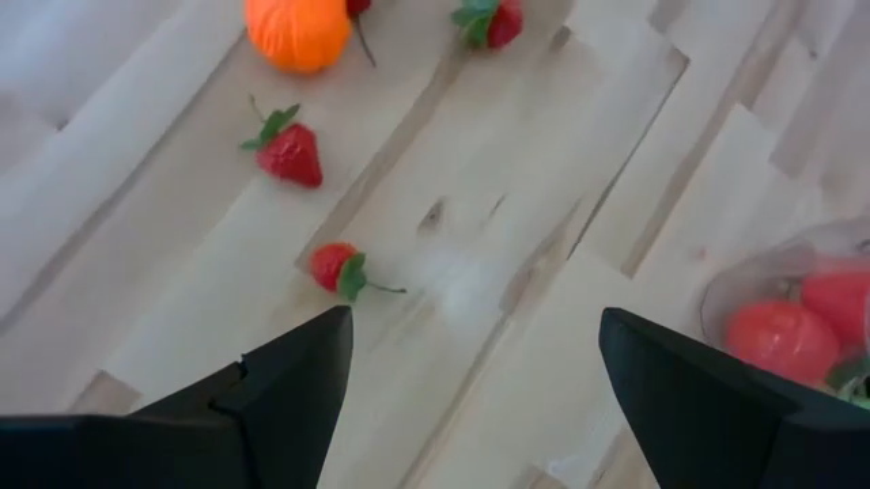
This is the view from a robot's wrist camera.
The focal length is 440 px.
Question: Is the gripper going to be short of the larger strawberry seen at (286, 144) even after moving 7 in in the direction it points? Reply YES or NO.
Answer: NO

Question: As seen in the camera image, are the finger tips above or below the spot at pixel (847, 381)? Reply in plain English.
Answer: In the camera image, the finger tips are above the spot at pixel (847, 381).

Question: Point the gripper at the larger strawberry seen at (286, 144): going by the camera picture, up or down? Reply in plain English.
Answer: Up, in the camera frame.

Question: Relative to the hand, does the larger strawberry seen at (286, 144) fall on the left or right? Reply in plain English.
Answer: Left, no doubt.

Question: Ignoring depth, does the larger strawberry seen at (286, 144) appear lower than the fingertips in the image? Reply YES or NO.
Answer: NO.

